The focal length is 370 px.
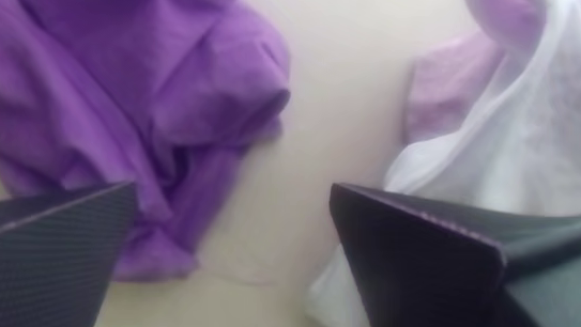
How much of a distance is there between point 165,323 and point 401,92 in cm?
19.6

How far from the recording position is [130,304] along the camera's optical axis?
199mm

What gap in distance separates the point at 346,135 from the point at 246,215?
0.071m

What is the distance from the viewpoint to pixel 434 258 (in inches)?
2.67

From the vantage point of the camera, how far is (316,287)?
19.7 cm

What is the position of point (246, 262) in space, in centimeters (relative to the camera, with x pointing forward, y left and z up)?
(20.3, 2.3, -5.7)

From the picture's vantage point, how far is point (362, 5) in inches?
8.04

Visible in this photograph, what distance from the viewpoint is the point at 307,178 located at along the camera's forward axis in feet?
0.669

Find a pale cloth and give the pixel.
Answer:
[578, 142]

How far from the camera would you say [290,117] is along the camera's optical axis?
202 millimetres

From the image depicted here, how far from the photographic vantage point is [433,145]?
13.8 centimetres

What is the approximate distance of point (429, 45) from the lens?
208 mm

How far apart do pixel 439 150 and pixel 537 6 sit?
6.7 centimetres

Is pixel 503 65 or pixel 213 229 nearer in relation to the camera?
pixel 503 65

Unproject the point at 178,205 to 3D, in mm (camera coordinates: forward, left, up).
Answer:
(185, 57, -23)

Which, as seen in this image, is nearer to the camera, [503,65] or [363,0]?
[503,65]

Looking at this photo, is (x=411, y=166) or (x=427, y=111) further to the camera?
(x=427, y=111)

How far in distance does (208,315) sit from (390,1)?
0.218 metres
